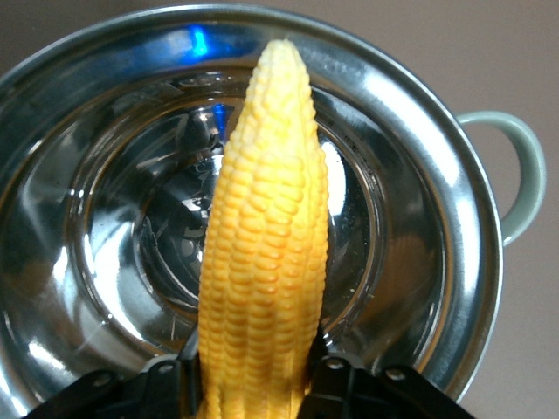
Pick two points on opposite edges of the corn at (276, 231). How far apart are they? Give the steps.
Physical size ~ 4.3 cm
Edge pixels: (208, 227), (327, 235)
Size in the image = sqrt((327 - 208)**2 + (235 - 227)**2) = 119 px
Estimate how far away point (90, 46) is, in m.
0.124
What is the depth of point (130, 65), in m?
0.130
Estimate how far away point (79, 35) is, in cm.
12.0
